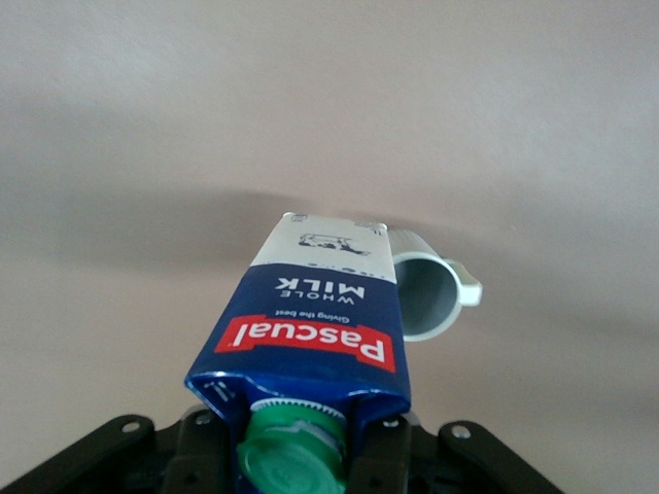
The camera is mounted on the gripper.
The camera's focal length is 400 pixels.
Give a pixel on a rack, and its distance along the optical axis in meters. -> I don't see any rack in this image.
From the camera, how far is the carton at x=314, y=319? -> The camera is 0.130 metres from the carton at x=314, y=319.
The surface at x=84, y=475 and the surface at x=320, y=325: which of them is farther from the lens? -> The surface at x=320, y=325 is farther.
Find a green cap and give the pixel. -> x=293, y=459
